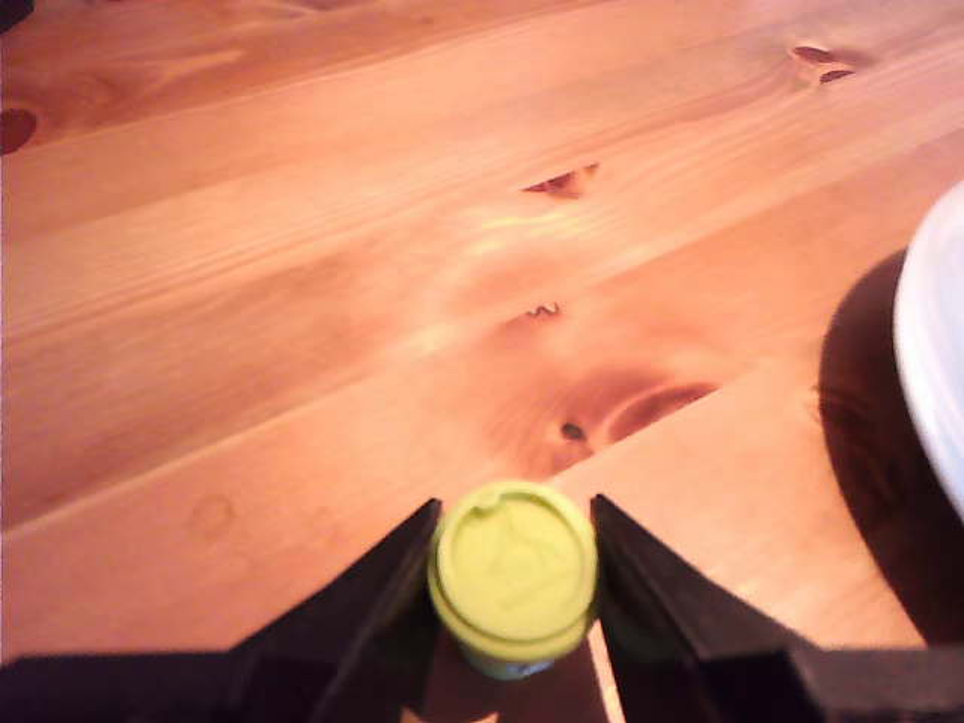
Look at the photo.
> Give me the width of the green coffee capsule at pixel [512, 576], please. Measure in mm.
29mm
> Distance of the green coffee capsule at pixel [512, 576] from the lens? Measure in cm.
10.8cm
